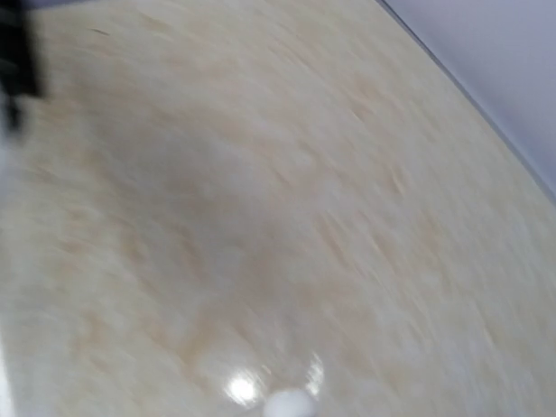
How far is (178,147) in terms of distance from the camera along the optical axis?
1.668ft

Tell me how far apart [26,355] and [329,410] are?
265mm

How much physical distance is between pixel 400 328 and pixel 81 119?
0.418 m

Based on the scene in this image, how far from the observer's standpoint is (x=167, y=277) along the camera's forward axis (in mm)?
420

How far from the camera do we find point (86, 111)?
20.32 inches

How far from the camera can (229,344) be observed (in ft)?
1.297

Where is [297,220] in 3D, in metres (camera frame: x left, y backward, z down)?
(-0.020, -0.481, 0.013)

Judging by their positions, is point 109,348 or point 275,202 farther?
point 275,202

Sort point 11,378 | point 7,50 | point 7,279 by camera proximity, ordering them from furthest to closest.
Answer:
point 7,279 > point 11,378 > point 7,50

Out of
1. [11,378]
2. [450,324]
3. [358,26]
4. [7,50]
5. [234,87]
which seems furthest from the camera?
[358,26]

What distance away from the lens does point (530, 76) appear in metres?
0.591

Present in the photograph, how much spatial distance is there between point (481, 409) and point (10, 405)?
42.0 centimetres

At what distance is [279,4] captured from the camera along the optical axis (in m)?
0.712

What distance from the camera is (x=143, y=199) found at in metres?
0.463

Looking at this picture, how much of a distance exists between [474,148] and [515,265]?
0.179 m

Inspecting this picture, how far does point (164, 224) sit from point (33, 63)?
0.831 ft

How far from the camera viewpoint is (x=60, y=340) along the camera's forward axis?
1.206 feet

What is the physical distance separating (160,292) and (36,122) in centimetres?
26.3

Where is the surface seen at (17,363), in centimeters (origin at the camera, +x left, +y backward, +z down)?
(22.1, -34.9, 13.1)

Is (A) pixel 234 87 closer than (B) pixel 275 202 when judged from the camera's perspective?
No

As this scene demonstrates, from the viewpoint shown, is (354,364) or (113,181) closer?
(354,364)

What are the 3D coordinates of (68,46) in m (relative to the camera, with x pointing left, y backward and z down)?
(0.286, -0.576, -0.221)

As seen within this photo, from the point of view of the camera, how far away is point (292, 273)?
17.56 inches
